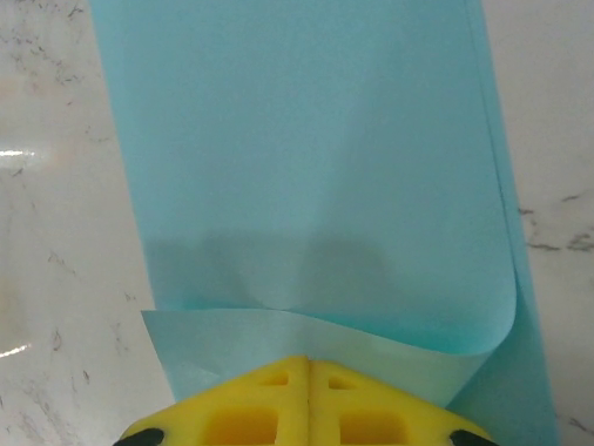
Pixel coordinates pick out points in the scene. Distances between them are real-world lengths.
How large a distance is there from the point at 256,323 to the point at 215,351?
20mm

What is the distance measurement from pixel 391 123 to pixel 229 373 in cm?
7.4

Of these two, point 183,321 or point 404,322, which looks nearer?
point 404,322

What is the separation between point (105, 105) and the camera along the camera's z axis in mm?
134

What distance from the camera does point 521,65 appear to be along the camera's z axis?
5.9cm

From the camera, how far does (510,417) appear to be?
0.07 m

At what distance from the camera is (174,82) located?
0.359 feet

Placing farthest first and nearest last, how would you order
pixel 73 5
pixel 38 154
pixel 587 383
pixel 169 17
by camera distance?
pixel 38 154
pixel 73 5
pixel 169 17
pixel 587 383

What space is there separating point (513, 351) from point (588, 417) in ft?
0.04

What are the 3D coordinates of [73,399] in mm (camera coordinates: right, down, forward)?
(-91, 72, 191)

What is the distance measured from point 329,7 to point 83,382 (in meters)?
0.17

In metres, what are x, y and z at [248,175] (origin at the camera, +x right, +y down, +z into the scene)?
(-0.010, -0.010, 0.098)

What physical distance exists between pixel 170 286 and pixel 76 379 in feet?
0.30

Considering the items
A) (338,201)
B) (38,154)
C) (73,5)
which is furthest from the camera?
(38,154)

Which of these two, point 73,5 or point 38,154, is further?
point 38,154

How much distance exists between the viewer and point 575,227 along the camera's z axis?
5.8 cm

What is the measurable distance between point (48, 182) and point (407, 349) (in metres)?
0.15

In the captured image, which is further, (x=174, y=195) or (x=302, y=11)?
(x=174, y=195)

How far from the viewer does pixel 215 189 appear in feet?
0.35

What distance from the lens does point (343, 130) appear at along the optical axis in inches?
3.14

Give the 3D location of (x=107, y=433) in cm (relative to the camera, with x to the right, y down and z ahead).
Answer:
(-7.0, 7.7, 17.3)

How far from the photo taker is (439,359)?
0.242 feet

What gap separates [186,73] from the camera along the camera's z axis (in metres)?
0.11
